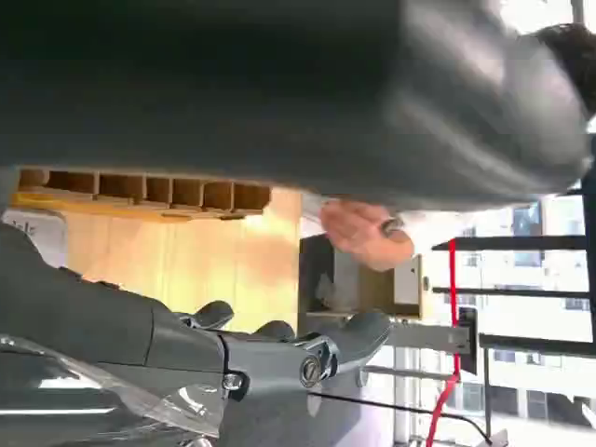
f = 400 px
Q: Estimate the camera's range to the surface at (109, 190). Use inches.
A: 10.5in
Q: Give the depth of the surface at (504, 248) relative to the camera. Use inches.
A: 177.8in
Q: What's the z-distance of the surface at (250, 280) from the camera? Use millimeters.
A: 567mm
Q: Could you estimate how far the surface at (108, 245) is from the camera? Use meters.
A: 0.346m
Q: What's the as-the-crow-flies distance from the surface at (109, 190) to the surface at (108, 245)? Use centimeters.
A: 9.9cm
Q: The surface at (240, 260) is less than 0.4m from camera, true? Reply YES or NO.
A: NO
